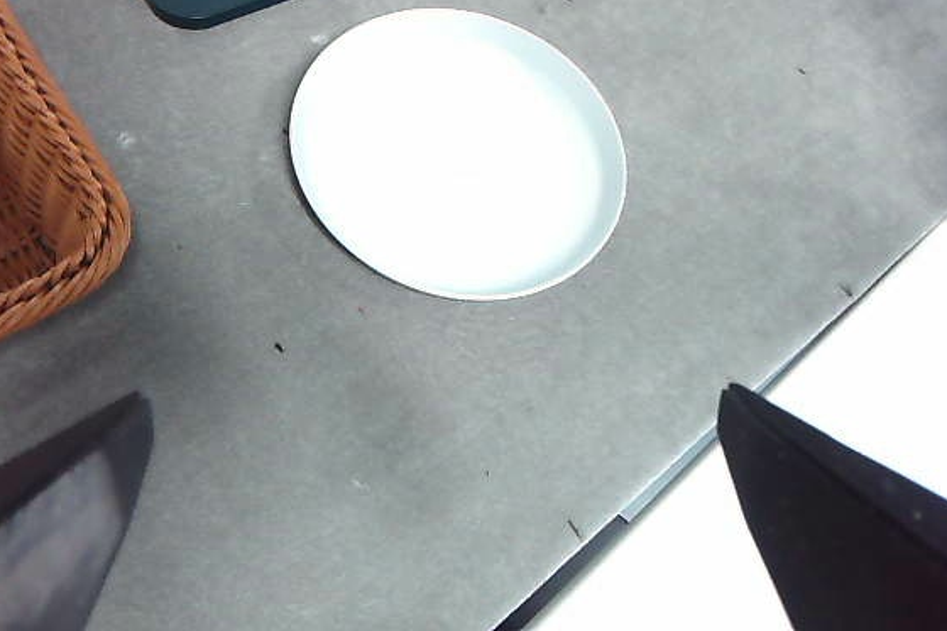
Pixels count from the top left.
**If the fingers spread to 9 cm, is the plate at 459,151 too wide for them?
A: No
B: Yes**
B

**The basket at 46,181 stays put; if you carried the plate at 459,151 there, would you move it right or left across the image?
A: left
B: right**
A

